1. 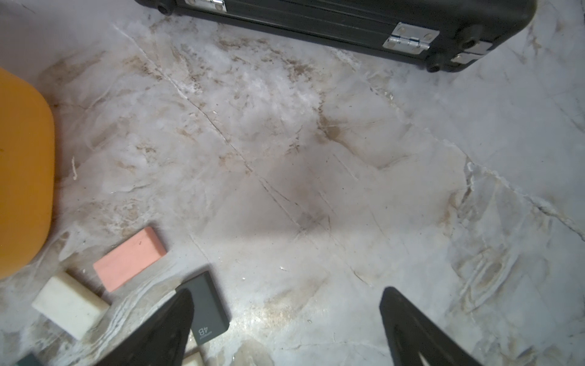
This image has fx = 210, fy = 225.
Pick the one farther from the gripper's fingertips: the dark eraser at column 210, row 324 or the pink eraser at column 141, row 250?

pink eraser

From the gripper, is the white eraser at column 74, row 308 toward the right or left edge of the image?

left

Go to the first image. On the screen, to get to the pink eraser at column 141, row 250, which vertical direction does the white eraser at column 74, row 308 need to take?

up

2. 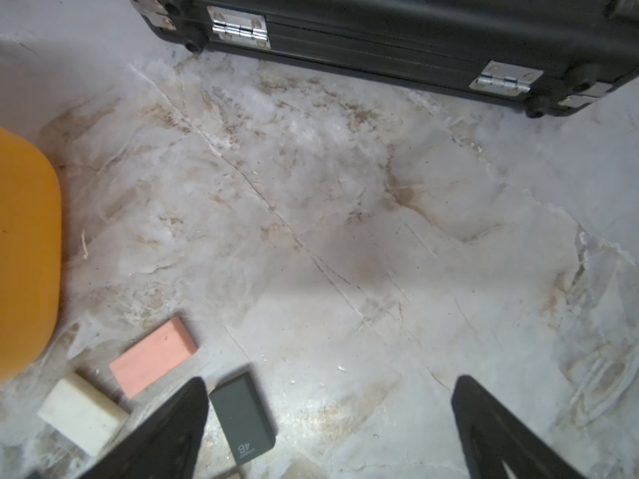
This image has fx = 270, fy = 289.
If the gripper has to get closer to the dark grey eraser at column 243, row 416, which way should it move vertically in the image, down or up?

down

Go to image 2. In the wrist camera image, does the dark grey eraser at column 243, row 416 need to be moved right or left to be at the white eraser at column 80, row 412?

left

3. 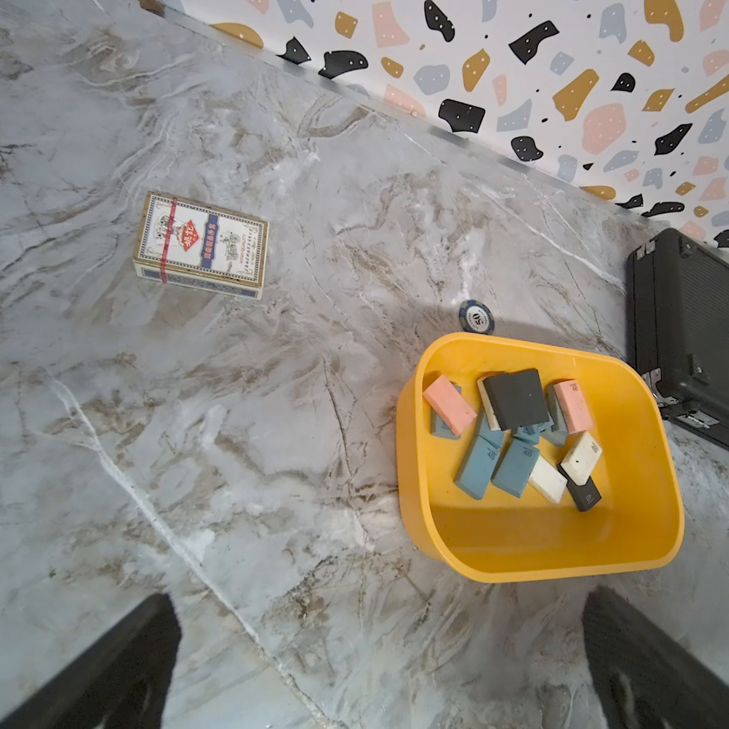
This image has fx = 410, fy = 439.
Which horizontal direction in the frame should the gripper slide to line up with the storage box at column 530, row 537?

right

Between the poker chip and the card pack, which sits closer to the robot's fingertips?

card pack

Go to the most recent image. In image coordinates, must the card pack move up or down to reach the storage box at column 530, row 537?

down

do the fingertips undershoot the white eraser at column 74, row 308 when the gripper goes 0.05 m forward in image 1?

Nope.

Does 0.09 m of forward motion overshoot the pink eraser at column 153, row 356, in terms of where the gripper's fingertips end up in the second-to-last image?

Yep.

